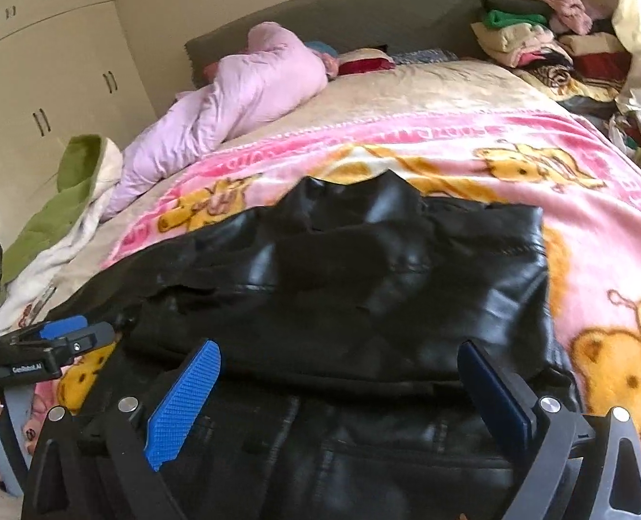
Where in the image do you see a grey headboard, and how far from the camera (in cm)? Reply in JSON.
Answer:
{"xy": [341, 13], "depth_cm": 136.8}

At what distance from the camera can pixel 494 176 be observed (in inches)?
13.89

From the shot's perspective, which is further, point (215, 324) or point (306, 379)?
point (215, 324)

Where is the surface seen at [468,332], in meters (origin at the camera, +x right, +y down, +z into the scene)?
(0.103, 0.051, 0.184)

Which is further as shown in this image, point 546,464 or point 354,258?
point 354,258

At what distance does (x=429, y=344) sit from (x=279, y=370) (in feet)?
0.368

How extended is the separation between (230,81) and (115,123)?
192.5 cm

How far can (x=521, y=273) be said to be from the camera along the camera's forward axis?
7.93 inches

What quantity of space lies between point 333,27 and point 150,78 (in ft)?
5.861

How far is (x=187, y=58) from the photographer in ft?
6.132

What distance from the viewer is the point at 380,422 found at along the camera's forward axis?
0.580ft

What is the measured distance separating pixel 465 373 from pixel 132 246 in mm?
588

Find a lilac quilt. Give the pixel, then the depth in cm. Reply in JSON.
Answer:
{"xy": [245, 90], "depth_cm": 81.3}

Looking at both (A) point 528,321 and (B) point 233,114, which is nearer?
(A) point 528,321

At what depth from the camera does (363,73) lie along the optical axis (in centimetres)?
129.8

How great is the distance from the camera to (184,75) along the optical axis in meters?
1.983

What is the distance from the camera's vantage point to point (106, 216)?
766 millimetres

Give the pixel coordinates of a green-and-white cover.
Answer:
(72, 186)

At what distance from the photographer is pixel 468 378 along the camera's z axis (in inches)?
3.70

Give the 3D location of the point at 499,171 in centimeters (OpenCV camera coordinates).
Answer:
(25.8, -13.0, 35.7)
